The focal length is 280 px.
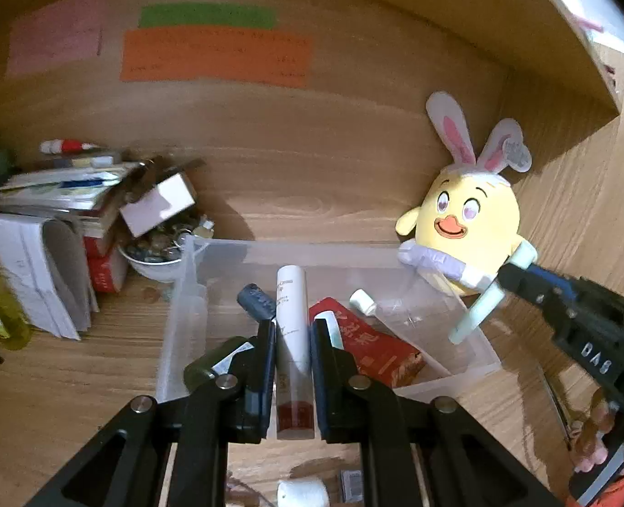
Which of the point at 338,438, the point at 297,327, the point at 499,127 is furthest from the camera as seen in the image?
the point at 499,127

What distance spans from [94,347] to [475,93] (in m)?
0.576

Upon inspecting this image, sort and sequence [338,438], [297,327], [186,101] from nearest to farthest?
[338,438] → [297,327] → [186,101]

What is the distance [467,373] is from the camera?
0.577 ft

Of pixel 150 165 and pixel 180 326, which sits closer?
pixel 180 326

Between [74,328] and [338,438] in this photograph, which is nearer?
[338,438]

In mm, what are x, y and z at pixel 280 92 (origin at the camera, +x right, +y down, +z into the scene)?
(-32, -178, 273)

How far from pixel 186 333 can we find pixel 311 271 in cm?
14.1

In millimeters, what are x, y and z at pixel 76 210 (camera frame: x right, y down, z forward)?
(-172, -33, 151)

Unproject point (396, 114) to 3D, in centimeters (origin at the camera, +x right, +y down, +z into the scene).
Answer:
(11.3, -18.1, 32.3)

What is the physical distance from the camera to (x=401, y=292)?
0.340 m

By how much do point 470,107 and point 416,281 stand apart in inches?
11.08

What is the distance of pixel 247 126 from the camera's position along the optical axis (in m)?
0.286

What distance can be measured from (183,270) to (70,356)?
0.153 meters

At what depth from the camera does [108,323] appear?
221 mm

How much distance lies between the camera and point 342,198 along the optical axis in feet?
1.248

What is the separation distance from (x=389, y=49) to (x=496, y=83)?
0.208 meters

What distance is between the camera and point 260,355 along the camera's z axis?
0.091 metres

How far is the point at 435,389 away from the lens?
167mm

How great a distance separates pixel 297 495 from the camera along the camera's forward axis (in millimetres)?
121

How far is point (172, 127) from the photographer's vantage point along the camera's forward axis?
0.258 metres

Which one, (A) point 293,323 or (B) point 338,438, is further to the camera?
(A) point 293,323

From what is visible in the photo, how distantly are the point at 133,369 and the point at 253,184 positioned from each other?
0.246 metres
